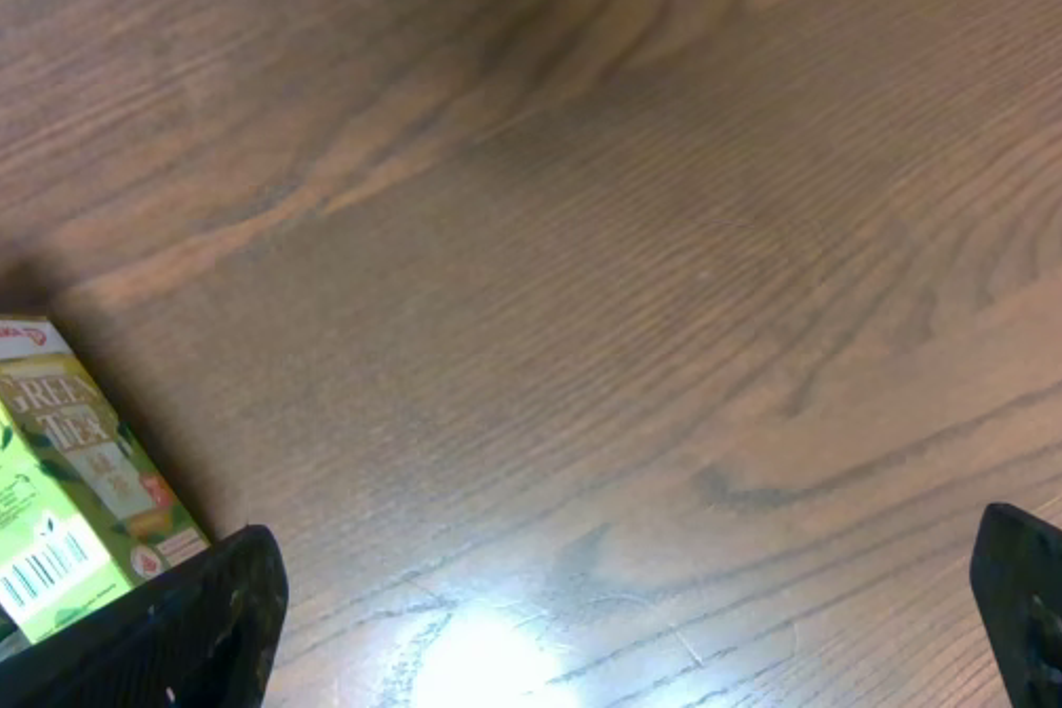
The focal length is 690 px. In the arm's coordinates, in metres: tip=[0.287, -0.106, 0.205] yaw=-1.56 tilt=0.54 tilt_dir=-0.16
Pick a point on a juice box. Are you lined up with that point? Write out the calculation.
Juice box: at (68, 521)
Going straight down, the gripper lands at: (568, 451)
Offset right in the image: about -0.175 m
Offset up in the image: about -0.020 m
Image right, in the arm's axes = (cos(yaw), sin(yaw)) = (cos(-1.56), sin(-1.56)) = (0.011, -1.000)
Image up, in the arm's axes = (-sin(yaw), cos(yaw)) = (1.000, 0.011)
Move = offset right * image right + offset up * image up = -0.175 * (0.011, -1.000) + (-0.020) * (1.000, 0.011) = (-0.022, 0.175) m
Target = tip + move = (0.287, -0.106) + (-0.022, 0.175) = (0.265, 0.069) m
Distance to move = sqrt((-0.022)^2 + 0.175^2) = 0.176 m
Lined up (within 0.02 m)? 0.176 >= 0.02, so no
